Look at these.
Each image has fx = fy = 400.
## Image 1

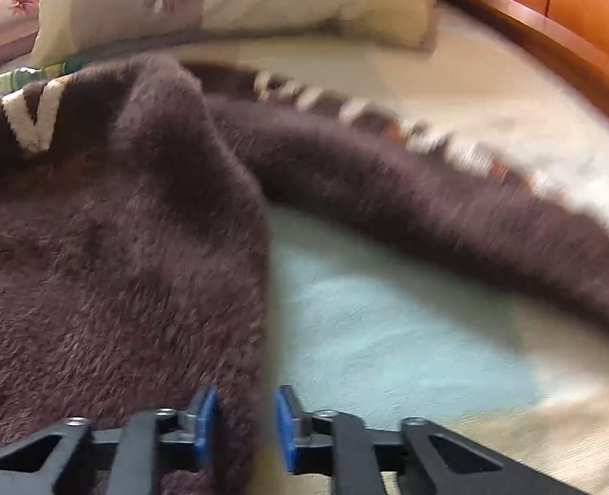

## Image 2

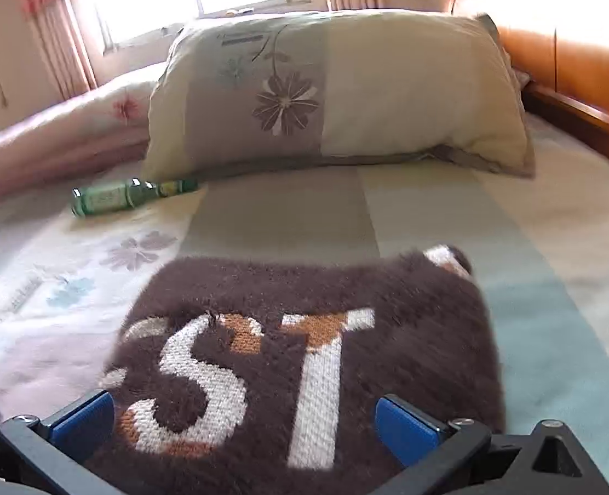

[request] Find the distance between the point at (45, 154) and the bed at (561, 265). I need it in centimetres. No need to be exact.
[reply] The distance is about 109 centimeters.
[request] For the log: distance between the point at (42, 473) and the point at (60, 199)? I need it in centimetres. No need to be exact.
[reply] Around 83 centimeters.
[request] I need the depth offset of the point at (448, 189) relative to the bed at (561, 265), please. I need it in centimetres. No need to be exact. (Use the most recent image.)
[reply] About 16 centimeters.
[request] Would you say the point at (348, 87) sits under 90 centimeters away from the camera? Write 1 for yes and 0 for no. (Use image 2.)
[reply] 1
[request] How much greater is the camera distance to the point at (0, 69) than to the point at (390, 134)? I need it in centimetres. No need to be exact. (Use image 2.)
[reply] The gap is 165 centimeters.
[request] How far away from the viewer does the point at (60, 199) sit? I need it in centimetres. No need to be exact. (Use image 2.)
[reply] About 73 centimeters from the camera.
